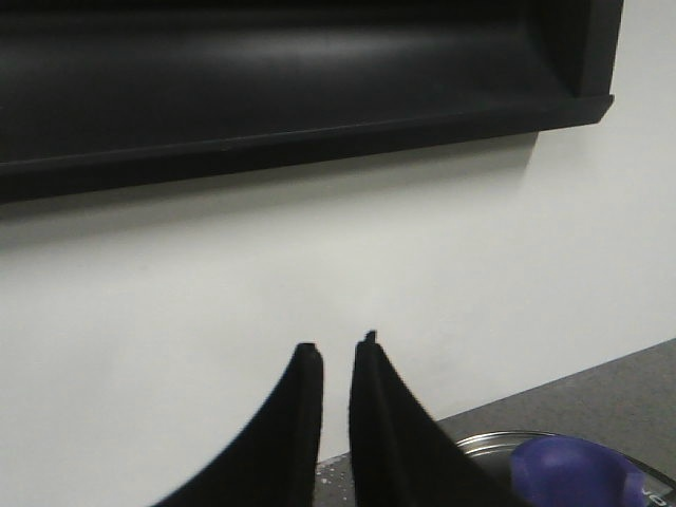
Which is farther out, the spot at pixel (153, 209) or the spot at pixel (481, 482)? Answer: The spot at pixel (153, 209)
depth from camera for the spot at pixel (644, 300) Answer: Roughly 0.632 m
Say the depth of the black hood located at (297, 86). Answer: Roughly 0.350 m
